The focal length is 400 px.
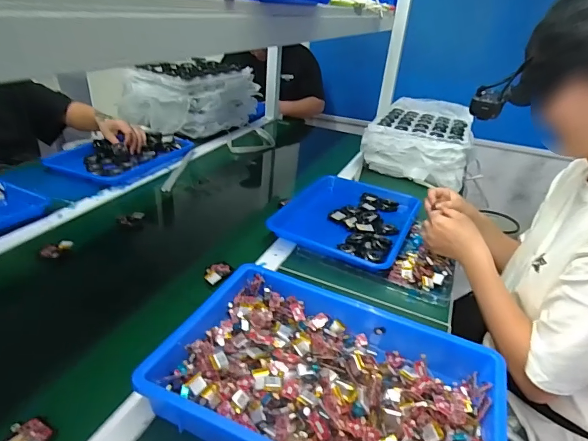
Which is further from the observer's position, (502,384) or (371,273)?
(371,273)

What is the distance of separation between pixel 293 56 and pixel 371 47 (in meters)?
0.351

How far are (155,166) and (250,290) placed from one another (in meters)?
0.591

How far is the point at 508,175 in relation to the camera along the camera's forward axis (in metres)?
1.864

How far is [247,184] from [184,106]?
0.817 m

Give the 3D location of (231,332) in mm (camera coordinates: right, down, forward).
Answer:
(-82, 147, 521)

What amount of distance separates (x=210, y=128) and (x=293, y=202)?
501mm

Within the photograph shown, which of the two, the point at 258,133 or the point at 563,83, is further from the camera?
the point at 258,133

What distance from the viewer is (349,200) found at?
0.927m

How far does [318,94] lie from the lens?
1.904m

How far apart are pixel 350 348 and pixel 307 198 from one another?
440 millimetres

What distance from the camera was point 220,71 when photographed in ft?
4.124

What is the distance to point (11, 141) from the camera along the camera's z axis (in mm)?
1105

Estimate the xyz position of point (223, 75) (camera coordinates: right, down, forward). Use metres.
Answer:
(-0.223, -0.459, 1.255)

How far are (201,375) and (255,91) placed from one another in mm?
1123

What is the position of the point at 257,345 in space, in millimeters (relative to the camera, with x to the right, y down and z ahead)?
(-44, 151, 478)

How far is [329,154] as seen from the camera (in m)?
1.782

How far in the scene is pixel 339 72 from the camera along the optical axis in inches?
72.86

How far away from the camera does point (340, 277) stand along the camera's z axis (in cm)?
69.7

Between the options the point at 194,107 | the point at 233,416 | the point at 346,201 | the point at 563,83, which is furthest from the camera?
the point at 194,107

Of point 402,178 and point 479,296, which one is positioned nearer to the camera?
point 479,296

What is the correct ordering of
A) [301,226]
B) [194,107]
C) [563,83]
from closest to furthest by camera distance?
[563,83] → [301,226] → [194,107]

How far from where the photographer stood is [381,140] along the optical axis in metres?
1.085
